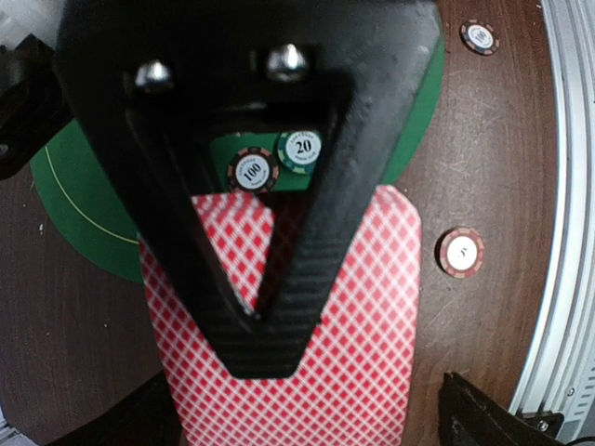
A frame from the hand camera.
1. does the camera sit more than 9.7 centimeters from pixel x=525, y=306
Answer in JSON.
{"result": true}
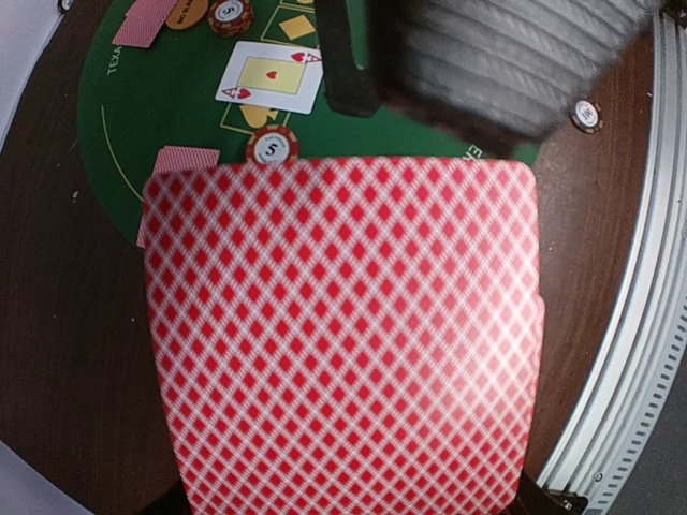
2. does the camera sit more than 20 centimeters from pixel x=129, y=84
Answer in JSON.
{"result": true}
